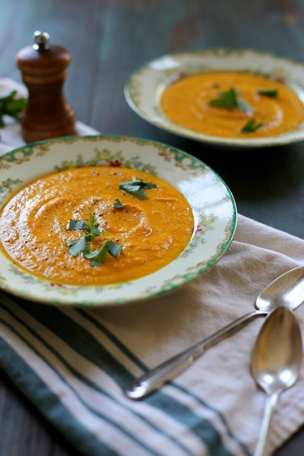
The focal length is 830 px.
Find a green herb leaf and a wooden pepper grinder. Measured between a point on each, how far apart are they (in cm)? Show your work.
Green herb leaf: pixel (230, 101), depth ≈ 96.1 cm
Wooden pepper grinder: pixel (45, 90), depth ≈ 90.3 cm
Gap in the image plane ≈ 20.8 cm
Depth gap = 96.1 − 90.3 = 5.8 cm
Distance = √(gap in the image plane² + depth gap²) = √(20.8² + 5.8²) = 21.6 cm
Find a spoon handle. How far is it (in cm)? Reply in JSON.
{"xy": [183, 359], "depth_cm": 64.7}
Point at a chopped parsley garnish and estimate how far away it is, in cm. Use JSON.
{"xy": [89, 238], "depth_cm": 71.2}
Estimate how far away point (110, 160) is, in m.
0.838
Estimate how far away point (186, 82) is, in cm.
104.5
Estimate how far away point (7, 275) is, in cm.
67.7
